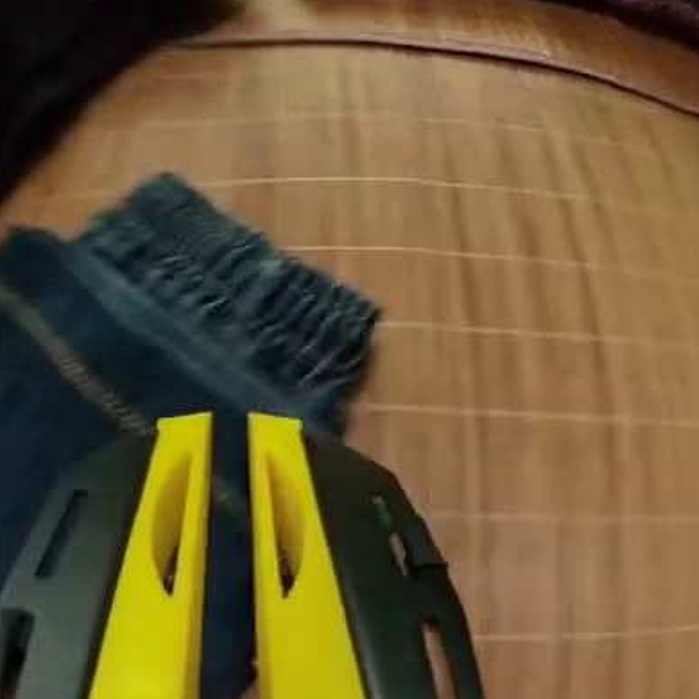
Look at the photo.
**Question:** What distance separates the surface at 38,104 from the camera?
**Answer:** Around 320 millimetres

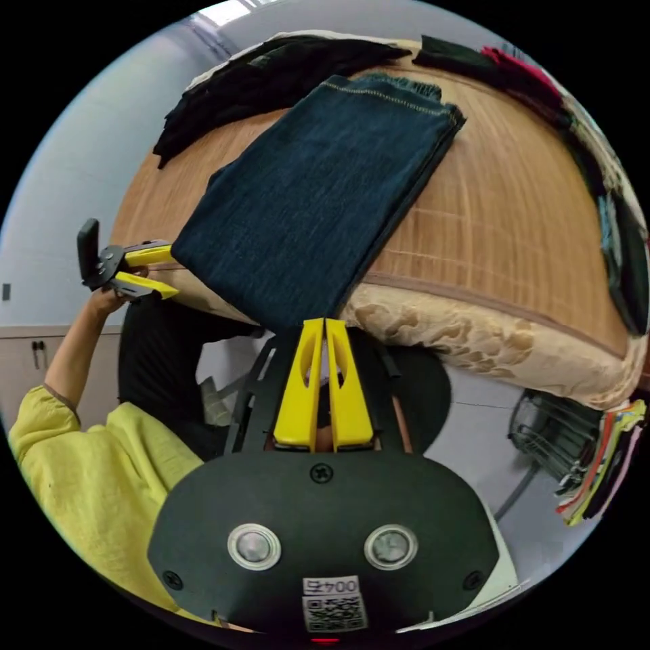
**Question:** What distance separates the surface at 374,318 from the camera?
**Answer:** Around 263 millimetres

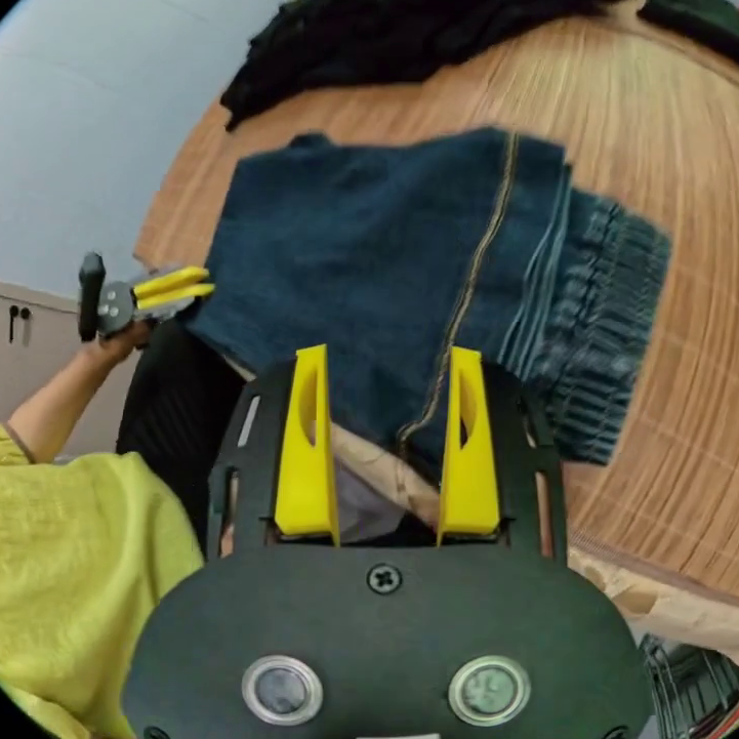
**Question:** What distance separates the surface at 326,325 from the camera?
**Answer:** Around 271 millimetres

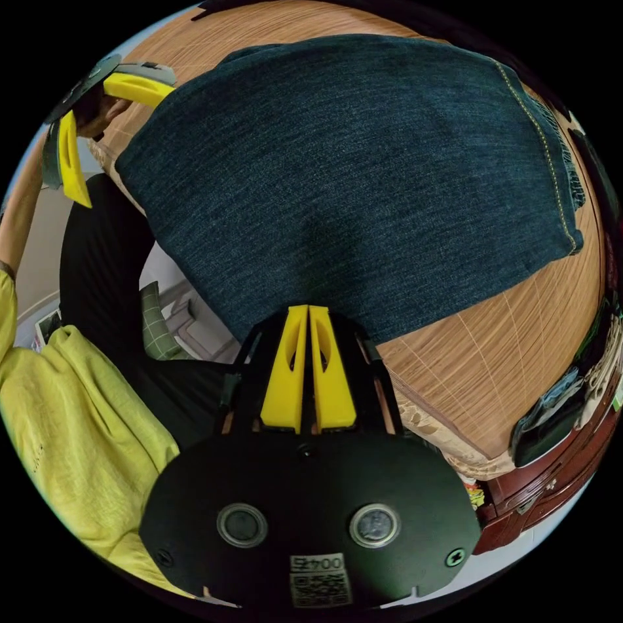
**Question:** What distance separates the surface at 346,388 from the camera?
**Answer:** Around 69 millimetres

